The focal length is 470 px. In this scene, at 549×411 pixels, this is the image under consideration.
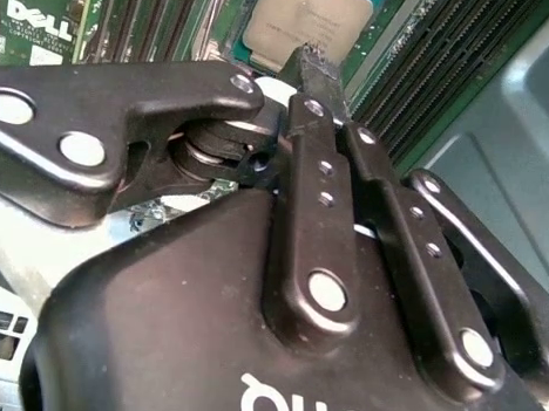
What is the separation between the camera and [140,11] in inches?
7.51

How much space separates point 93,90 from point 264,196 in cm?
3.4

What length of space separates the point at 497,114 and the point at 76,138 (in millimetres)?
194

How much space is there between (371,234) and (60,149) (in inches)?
2.29

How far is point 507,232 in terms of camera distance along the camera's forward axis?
185 mm

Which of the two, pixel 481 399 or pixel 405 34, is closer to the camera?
pixel 481 399

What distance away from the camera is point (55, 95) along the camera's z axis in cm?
7.3

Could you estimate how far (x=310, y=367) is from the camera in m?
0.060

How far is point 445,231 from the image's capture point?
106 millimetres

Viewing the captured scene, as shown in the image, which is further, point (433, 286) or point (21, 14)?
point (21, 14)

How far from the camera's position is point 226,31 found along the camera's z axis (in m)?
0.200

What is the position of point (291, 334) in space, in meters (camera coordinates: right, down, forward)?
(0.002, 0.017, 0.060)

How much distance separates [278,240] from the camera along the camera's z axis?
0.234ft

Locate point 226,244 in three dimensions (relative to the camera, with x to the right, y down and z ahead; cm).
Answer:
(-0.7, 0.6, 7.1)

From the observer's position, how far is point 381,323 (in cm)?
7.3

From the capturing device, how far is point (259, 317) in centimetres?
6.2

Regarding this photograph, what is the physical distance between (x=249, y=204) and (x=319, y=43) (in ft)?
0.448

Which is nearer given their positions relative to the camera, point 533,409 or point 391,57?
point 533,409

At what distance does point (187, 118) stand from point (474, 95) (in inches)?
6.93

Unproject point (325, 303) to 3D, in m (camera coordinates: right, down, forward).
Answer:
(0.007, 0.013, 0.061)
